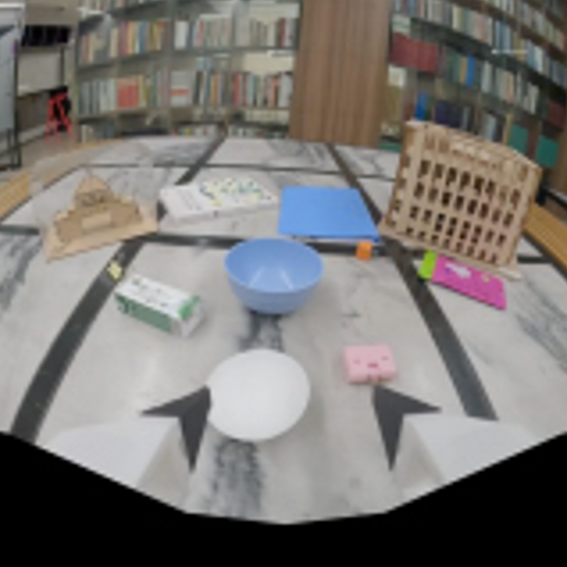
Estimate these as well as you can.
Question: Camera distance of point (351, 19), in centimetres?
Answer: roughly 163 cm

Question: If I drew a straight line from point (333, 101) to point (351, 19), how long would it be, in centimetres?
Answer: roughly 71 cm

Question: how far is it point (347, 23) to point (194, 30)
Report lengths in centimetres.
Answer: roughly 116 cm

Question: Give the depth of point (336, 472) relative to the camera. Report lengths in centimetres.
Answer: roughly 28 cm

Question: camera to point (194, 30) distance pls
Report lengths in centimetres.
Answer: roughly 166 cm

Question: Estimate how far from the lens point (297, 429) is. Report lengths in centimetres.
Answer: roughly 32 cm

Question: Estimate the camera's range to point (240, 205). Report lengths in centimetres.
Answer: roughly 76 cm

